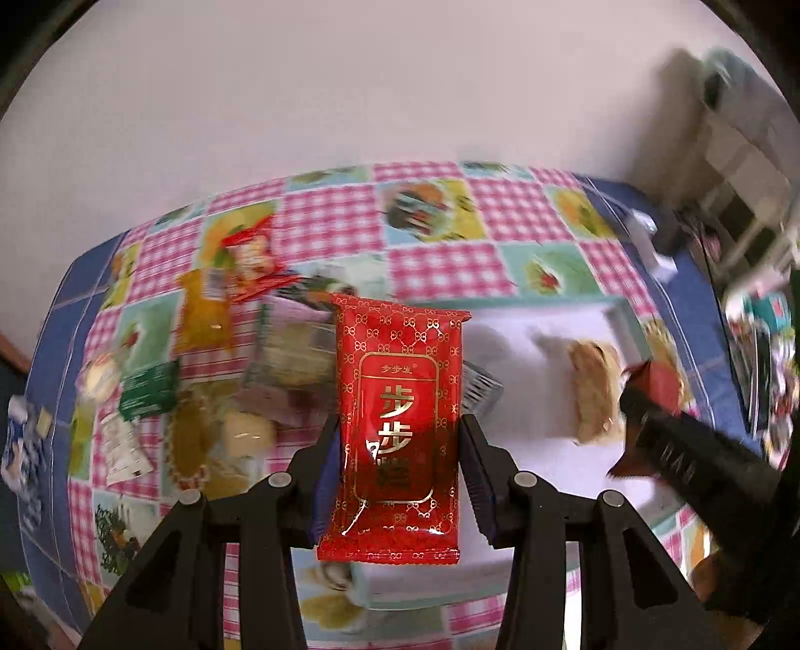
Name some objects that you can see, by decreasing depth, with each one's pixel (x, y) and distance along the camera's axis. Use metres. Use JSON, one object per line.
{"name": "white plastic device", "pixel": [641, 228], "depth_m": 0.332}
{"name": "white plastic tray", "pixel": [524, 347], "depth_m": 0.265}
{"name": "orange snack packet", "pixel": [205, 323], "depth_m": 0.235}
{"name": "green snack packet", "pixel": [152, 391], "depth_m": 0.212}
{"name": "clear plastic snack packet", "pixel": [288, 379], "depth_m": 0.205}
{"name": "red candy wrapper", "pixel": [399, 367], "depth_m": 0.119}

